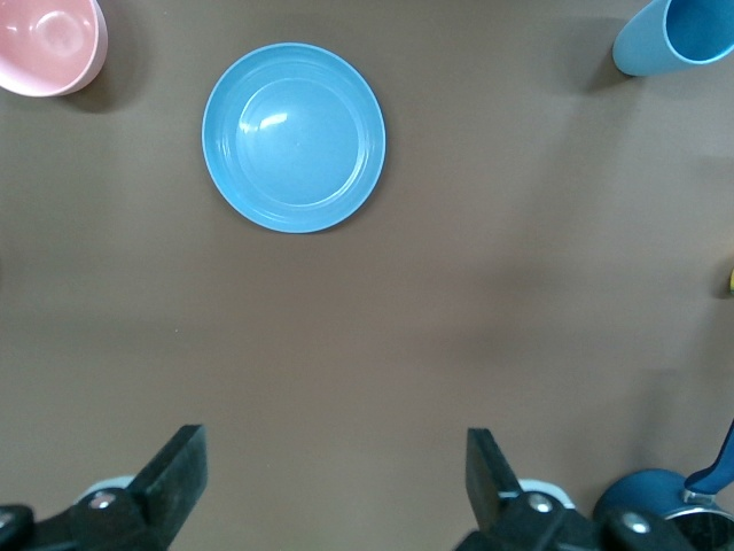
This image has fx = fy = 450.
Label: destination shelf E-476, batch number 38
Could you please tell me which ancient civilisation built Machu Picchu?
Machu Picchu was built by the Inca civilisation in the fifteenth century.

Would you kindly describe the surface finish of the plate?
It is smooth and glossy, with a bright reflection of light near its middle.

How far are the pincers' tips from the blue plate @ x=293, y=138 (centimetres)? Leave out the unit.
40.6

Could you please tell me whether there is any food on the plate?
No, it is empty.

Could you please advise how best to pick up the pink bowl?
Grip it gently by the rim.

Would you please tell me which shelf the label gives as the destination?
Shelf E-476.

